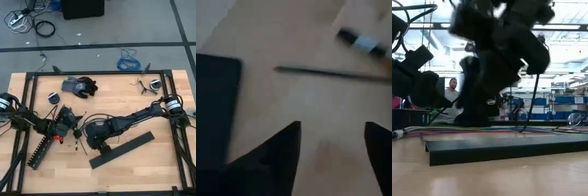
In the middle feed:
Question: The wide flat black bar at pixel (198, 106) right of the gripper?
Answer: no

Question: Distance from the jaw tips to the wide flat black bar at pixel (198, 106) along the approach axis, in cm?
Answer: 3 cm from the fingertips.

